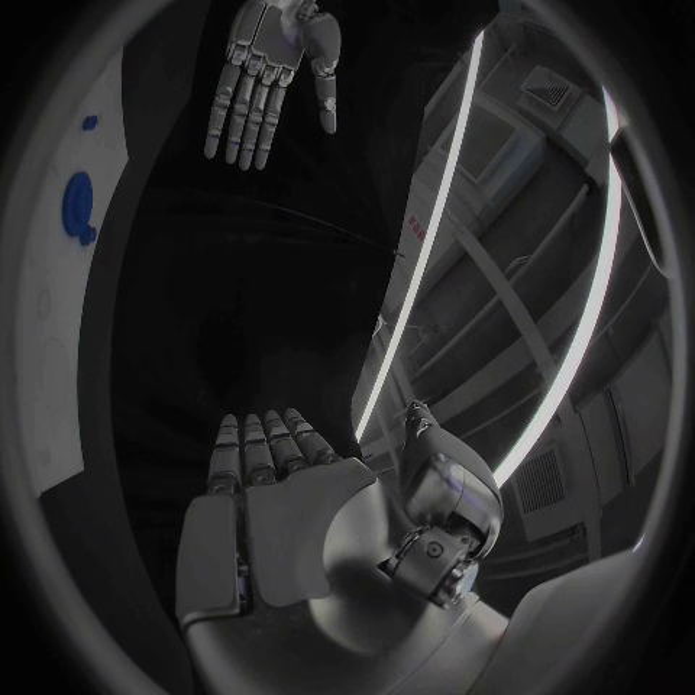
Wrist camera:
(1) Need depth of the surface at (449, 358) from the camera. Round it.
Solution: 2.5 meters
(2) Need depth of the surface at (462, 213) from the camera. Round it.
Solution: 1.7 meters
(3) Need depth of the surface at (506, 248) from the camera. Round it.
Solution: 1.5 meters
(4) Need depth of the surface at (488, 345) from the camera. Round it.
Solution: 2.0 meters
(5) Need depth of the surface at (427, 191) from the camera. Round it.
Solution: 2.2 meters
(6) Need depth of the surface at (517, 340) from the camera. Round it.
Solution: 1.7 meters
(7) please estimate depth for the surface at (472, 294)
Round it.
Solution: 2.0 meters
